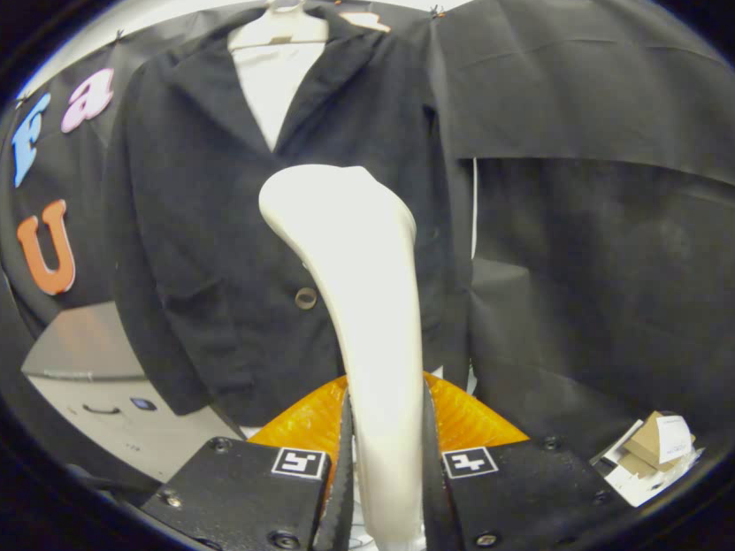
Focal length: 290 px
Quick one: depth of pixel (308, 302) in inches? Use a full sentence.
The range from the camera to pixel (308, 302) is 11.8 inches.
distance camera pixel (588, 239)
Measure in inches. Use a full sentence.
Seen from the camera, pixel (588, 239) lies at a depth of 20.6 inches.
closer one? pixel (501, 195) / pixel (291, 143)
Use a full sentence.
Of pixel (501, 195) and pixel (291, 143), the shallower in depth is pixel (291, 143).
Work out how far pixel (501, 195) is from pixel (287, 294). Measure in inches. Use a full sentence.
The 3D distance between pixel (501, 195) and pixel (287, 294) comes to 29.8 inches.
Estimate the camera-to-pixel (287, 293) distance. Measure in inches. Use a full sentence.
The camera is separated from pixel (287, 293) by 11.5 inches.
